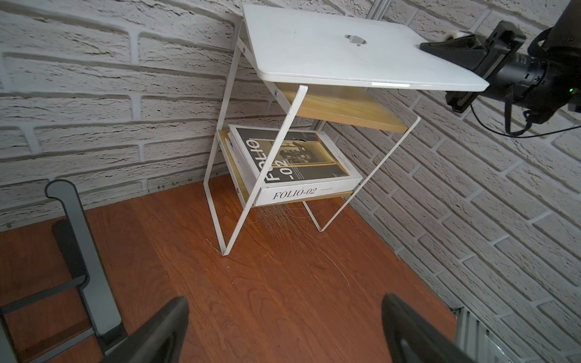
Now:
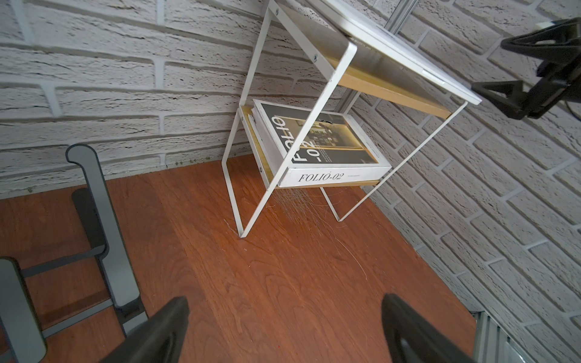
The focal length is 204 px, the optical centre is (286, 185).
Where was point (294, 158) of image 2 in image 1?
[267, 178]
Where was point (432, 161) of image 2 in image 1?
[403, 168]
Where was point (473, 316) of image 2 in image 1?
[454, 313]
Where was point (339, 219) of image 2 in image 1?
[320, 229]
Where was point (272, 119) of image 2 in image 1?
[247, 142]
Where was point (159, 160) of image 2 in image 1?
[141, 186]
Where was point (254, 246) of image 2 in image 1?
[237, 263]
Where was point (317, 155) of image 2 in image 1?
[289, 173]
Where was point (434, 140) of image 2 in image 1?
[403, 149]
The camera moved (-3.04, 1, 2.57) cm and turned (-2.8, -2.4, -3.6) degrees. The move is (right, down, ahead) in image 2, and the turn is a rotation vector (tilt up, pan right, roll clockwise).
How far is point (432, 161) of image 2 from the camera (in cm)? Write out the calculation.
Same point in image 1: (403, 168)
Lens distortion: small
Without the rotation = (403, 168) rotated by (2.8, 2.4, 3.6) degrees = (416, 165)
Parallax in x = 416 − 432 = -16 px
Pixels from centre = 416 − 286 = 130 px
Depth = (focal length × move right − pixels from centre × move ahead) / parallax = (204 × (-3.04) − 130 × 2.57) / (-16) = (-620.16 − 334.1) / (-16) = -954.26 / (-16) = 59.6 cm
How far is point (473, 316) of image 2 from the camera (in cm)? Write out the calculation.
Same point in image 1: (454, 313)
Lens distortion: small, but non-square pixels can throw off triangulation
Depth by eye ≈ 60.4 cm
